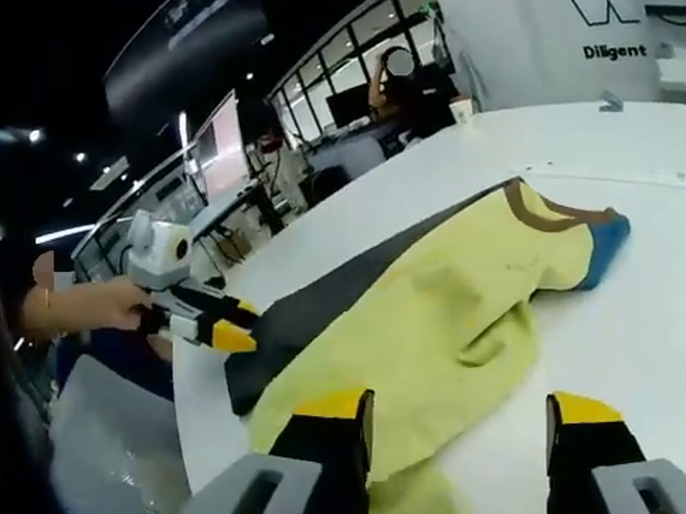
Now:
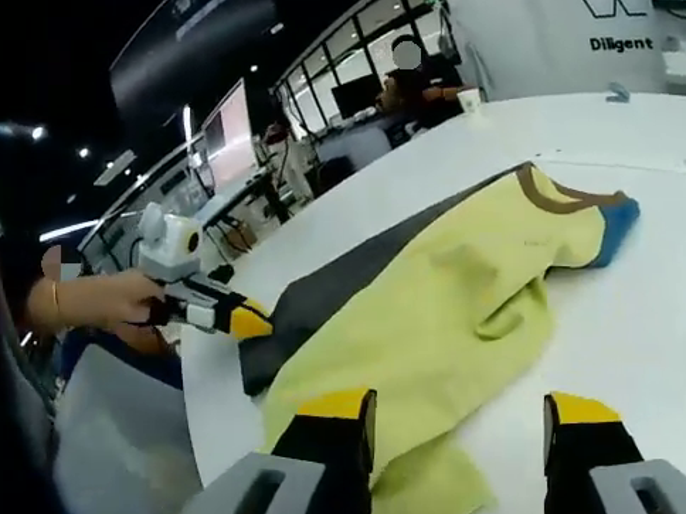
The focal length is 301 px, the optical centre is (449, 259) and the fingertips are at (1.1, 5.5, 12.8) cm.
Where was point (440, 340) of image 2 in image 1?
[421, 365]
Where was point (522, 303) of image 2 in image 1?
[505, 329]
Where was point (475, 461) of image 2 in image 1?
[456, 486]
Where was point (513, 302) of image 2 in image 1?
[496, 327]
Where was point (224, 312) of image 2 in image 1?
[206, 324]
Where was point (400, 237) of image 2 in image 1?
[385, 256]
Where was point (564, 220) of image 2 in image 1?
[553, 238]
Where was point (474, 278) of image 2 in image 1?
[457, 302]
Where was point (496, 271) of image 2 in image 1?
[479, 296]
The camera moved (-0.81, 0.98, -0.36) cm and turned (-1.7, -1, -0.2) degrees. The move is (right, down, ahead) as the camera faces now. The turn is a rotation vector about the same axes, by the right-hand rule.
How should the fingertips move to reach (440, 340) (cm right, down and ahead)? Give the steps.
Match in image 1: (421, 365)
Lens distortion: too large to triangulate
Depth ≈ 19.1 cm
Right of the camera ≈ -0.6 cm
Down from the camera ≈ 5.3 cm
From the fingertips = (right, down, depth) − fingertips = (-0.6, 5.3, 19.1) − (1.1, 5.5, 12.8) = (-1.7, -0.2, 6.3) cm
Is that point where the fingertips would close? no
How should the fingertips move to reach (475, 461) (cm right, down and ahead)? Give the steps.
Match in image 1: (456, 486)
Lens distortion: too large to triangulate
Depth ≈ 13.6 cm
Right of the camera ≈ 1.4 cm
Down from the camera ≈ 11.0 cm
From the fingertips = (right, down, depth) − fingertips = (1.4, 11.0, 13.6) − (1.1, 5.5, 12.8) = (0.3, 5.5, 0.8) cm
Is that point where the fingertips would close? no
